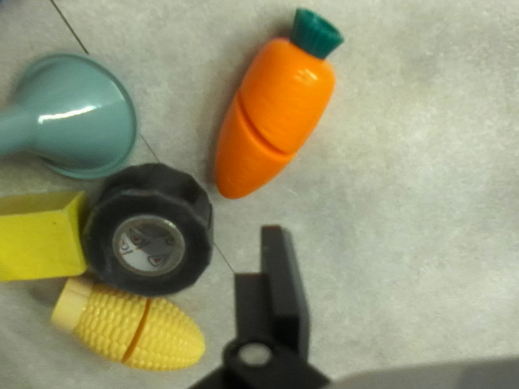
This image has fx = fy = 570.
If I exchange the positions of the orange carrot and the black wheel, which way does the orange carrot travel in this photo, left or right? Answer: left
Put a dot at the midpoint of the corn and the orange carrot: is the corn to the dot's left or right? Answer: left
